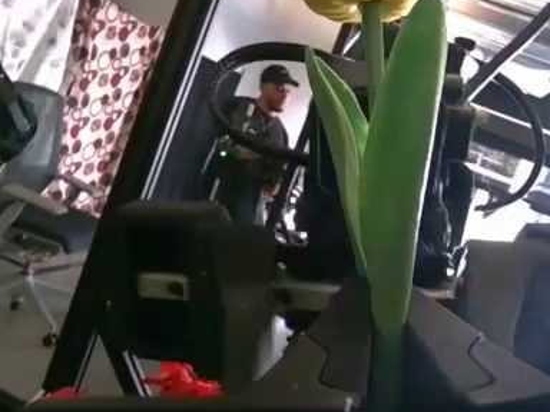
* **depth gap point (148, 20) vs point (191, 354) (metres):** 3.37
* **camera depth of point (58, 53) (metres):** 2.85
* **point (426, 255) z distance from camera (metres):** 0.17
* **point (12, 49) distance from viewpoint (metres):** 2.60
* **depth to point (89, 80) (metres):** 3.14
